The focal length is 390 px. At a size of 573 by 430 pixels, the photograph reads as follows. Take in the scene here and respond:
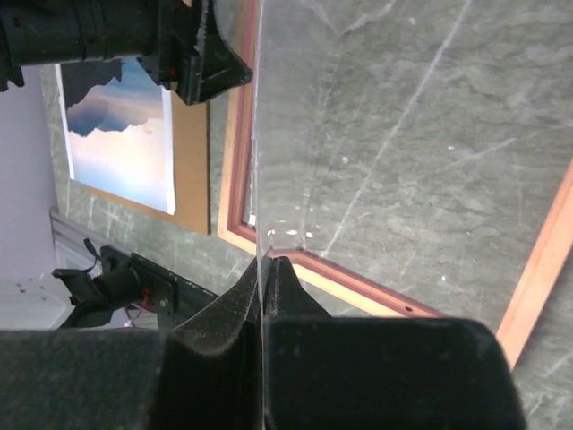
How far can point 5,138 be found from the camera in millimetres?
690

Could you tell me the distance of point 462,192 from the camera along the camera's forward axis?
1.062 feet

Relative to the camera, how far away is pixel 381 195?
0.366 m

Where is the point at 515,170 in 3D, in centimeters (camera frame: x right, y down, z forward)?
(17.7, -3.4, 29.7)

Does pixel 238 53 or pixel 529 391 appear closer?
pixel 529 391

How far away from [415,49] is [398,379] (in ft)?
1.108

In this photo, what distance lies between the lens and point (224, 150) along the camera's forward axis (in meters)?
0.465

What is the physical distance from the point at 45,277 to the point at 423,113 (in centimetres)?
51.7

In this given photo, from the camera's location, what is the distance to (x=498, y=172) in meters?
0.304

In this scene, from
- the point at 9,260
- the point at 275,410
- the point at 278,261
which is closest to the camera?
the point at 275,410

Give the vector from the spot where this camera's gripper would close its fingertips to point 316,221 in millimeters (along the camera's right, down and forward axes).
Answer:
(37, -11, 268)

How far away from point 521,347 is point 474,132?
17.9cm

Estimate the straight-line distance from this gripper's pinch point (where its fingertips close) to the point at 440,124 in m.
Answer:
0.236

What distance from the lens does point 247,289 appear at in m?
0.102

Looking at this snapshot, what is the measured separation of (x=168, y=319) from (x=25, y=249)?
0.384m

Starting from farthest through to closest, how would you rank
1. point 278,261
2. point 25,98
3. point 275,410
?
point 25,98 > point 278,261 > point 275,410

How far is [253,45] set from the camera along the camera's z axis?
1.347ft

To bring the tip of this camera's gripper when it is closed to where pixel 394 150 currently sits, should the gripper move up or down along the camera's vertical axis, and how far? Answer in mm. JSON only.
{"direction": "up", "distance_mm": 76}

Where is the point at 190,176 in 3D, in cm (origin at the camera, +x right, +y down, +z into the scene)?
(-12.7, -5.0, 51.4)

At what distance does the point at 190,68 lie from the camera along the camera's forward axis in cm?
32.5

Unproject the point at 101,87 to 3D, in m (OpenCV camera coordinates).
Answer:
(-0.280, -0.193, 0.584)

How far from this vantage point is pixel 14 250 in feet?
2.490

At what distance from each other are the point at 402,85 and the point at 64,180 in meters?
0.661

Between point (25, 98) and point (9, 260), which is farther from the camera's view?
point (9, 260)

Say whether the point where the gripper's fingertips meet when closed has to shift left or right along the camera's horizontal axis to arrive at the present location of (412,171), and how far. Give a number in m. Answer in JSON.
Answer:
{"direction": "right", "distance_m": 0.117}

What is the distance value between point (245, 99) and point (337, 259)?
20.3cm
